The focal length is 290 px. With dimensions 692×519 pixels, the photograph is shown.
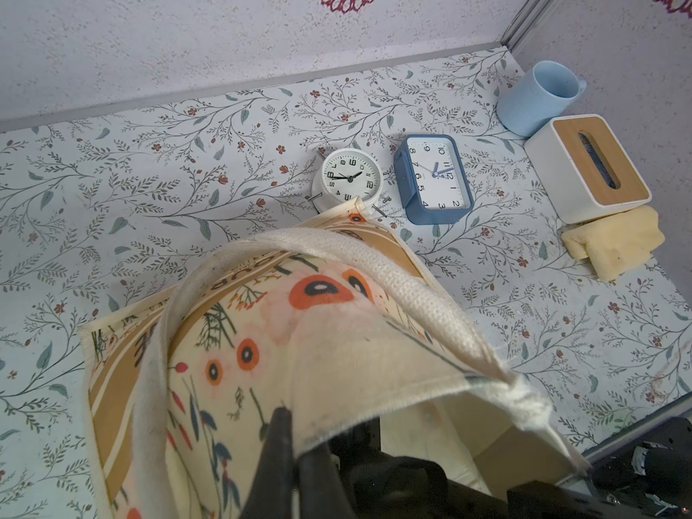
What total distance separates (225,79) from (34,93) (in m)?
0.303

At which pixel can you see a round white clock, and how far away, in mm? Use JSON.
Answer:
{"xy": [354, 177], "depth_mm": 457}

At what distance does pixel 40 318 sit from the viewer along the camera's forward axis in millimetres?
321

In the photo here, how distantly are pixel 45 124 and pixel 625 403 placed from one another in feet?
3.246

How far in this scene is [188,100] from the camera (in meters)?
0.473

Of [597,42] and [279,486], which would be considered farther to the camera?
[597,42]

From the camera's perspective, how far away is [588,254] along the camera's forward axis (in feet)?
1.866

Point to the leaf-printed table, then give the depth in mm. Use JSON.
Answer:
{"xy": [83, 203], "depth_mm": 376}

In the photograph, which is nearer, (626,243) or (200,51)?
(200,51)

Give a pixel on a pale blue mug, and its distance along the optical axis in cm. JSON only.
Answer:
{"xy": [536, 97], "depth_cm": 58.8}

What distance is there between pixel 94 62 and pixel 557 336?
2.725 feet

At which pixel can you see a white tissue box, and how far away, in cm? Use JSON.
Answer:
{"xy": [586, 167], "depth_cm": 58.5}

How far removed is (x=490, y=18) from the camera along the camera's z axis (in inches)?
28.11

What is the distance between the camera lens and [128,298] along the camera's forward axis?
0.358m

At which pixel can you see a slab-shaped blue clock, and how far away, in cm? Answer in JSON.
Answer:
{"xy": [434, 177], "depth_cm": 51.4}

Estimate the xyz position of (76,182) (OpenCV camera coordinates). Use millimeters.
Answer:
(-410, -110, 381)

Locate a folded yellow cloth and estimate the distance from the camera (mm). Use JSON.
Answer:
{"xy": [614, 241], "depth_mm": 581}

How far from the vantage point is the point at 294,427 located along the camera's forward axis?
0.080 metres

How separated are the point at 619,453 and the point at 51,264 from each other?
0.829 metres

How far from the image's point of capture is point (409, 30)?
63.5 centimetres

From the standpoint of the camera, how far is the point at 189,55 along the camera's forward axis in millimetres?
455

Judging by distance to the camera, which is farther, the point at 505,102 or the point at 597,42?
the point at 597,42

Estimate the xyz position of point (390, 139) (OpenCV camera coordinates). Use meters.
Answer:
(0.077, -0.208, 0.554)
